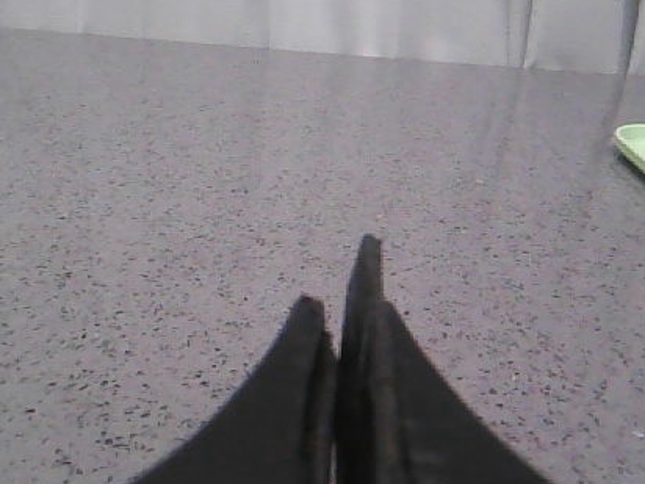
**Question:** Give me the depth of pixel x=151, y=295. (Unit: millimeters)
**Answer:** 319 mm

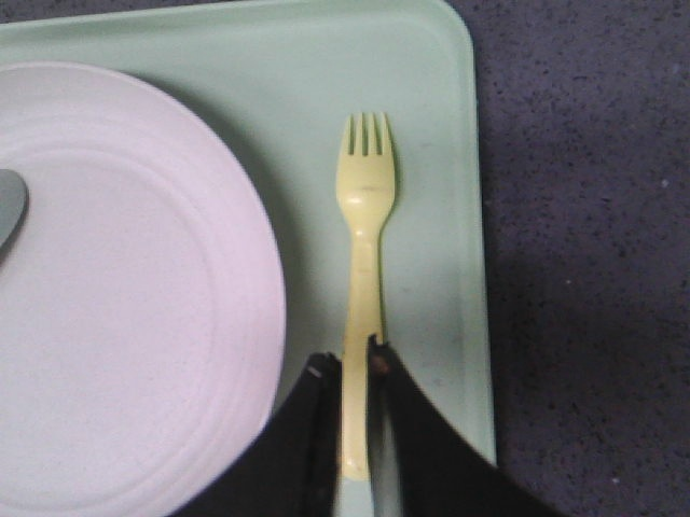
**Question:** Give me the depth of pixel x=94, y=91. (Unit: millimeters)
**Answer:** 237 mm

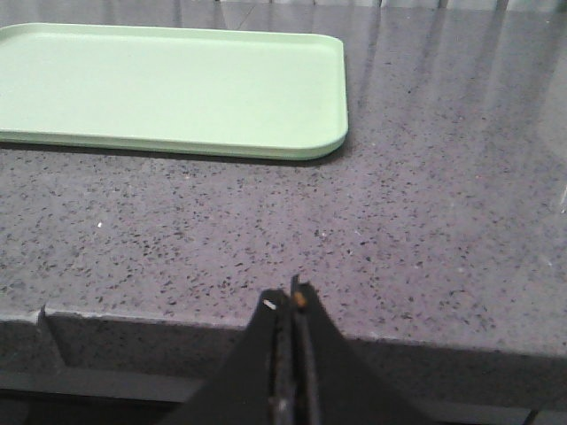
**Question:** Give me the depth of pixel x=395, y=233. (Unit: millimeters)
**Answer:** 224 mm

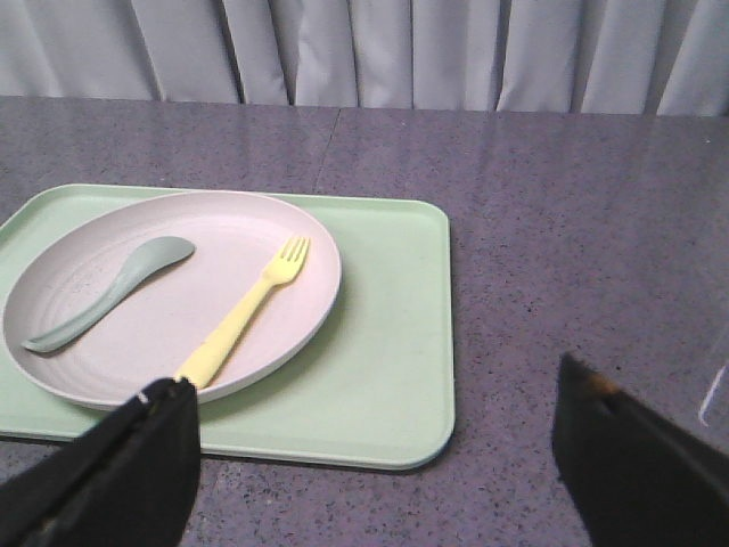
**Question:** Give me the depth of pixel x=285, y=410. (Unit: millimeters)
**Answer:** 340 mm

